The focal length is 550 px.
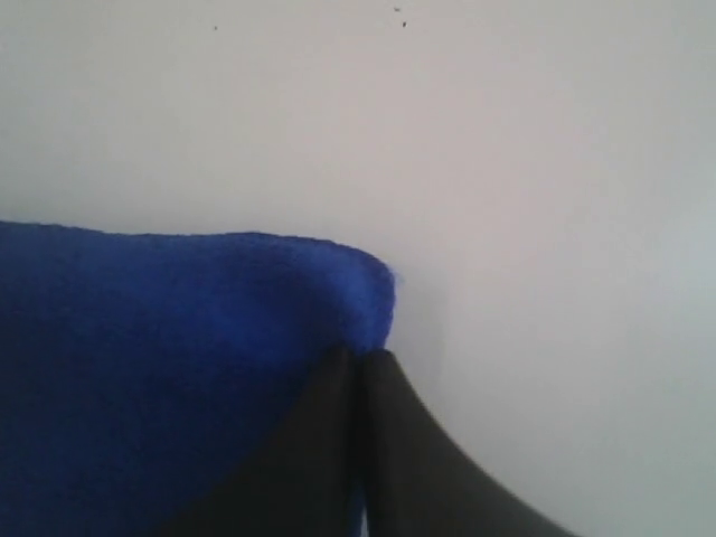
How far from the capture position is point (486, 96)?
17.4 centimetres

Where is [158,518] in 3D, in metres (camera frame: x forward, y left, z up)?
(0.134, 0.048, -0.066)

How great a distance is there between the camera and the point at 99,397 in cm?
14.3

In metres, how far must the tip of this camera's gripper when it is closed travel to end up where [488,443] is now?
0.043

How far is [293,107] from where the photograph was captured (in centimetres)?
17.3

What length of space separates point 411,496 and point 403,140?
0.394ft

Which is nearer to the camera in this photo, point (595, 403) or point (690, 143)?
point (595, 403)

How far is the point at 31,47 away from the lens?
181 mm

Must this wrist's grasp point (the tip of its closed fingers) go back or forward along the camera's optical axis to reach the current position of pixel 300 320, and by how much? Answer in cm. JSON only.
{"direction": "forward", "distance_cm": 2.3}

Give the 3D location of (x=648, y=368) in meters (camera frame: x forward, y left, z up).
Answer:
(0.146, -0.076, -0.032)

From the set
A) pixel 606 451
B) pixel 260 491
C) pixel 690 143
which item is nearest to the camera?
pixel 260 491

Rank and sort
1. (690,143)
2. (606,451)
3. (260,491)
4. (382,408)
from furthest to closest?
1. (690,143)
2. (606,451)
3. (382,408)
4. (260,491)

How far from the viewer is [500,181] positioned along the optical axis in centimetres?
16.4

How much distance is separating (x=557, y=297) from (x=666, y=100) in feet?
0.247

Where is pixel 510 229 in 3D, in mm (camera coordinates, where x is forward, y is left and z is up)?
(159, -44, 5)

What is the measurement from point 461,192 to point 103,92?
11.6cm

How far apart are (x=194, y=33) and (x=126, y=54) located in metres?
0.022

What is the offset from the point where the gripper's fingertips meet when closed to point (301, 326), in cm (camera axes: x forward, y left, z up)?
(2.3, 1.4, 1.1)

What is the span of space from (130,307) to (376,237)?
70 mm

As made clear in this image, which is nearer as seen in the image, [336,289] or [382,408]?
[382,408]

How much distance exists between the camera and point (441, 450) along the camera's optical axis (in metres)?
0.079

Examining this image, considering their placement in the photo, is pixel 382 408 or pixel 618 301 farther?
pixel 618 301

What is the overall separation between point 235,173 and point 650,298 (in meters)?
0.123

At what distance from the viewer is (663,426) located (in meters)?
0.141

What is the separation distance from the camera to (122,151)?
168mm

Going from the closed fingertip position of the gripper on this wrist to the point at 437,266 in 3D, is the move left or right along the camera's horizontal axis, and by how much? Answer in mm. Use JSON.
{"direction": "right", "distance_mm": 23}

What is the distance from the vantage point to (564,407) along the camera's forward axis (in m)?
0.142
